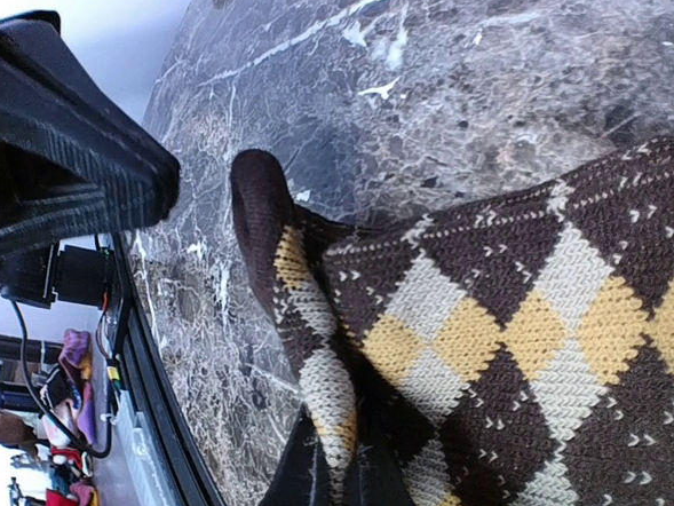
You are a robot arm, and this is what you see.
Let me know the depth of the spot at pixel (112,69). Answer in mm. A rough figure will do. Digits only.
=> 474
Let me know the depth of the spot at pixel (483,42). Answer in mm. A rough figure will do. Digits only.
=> 91
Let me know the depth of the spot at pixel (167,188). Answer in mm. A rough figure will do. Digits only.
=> 86
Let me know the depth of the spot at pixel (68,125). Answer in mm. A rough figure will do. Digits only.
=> 72
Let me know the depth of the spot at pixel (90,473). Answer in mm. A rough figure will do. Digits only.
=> 424
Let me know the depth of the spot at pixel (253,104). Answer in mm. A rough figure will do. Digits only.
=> 192
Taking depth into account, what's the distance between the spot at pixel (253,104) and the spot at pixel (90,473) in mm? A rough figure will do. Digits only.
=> 551
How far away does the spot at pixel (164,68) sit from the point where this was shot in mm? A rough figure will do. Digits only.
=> 456
